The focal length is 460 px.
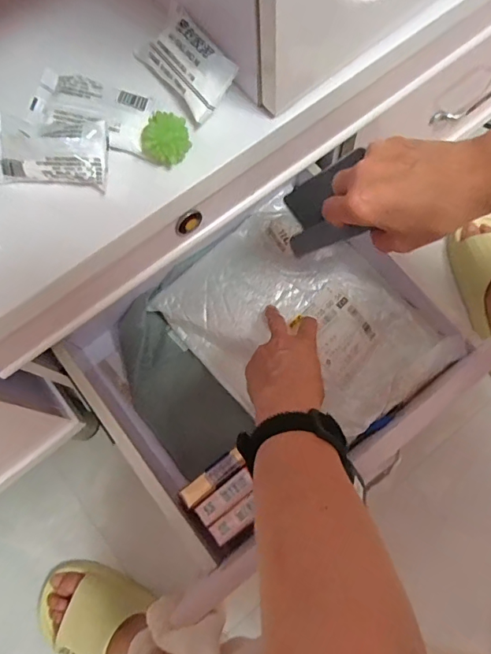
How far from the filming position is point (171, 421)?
52.2 cm

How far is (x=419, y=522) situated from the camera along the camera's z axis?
0.573 meters

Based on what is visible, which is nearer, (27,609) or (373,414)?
(373,414)

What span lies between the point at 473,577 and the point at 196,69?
0.608 m

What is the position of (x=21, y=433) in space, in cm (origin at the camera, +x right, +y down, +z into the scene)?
(-31.3, 15.0, 64.9)

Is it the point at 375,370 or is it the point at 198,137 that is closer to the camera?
the point at 198,137

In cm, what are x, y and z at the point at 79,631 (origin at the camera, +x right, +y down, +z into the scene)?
(-19.4, 35.6, 53.0)

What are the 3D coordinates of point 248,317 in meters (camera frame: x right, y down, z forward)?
(0.004, -0.011, 0.516)

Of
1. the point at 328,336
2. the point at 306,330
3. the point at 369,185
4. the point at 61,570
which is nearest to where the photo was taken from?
the point at 369,185

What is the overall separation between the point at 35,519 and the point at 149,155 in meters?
0.529

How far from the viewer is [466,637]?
49.3 centimetres

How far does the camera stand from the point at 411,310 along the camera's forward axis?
20.36 inches

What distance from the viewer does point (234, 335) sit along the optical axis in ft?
1.691

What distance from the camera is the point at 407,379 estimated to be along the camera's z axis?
1.598ft

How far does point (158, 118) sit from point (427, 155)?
187 mm

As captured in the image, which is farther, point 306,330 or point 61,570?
point 61,570

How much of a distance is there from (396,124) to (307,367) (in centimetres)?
53.5

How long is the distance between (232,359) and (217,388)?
0.124 ft

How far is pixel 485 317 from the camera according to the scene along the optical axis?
0.647 meters

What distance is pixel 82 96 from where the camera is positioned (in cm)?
35.0

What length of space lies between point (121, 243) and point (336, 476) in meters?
0.232

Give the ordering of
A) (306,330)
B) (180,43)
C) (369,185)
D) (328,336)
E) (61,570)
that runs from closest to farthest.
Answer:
(369,185) → (180,43) → (306,330) → (328,336) → (61,570)

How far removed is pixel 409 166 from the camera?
312 millimetres
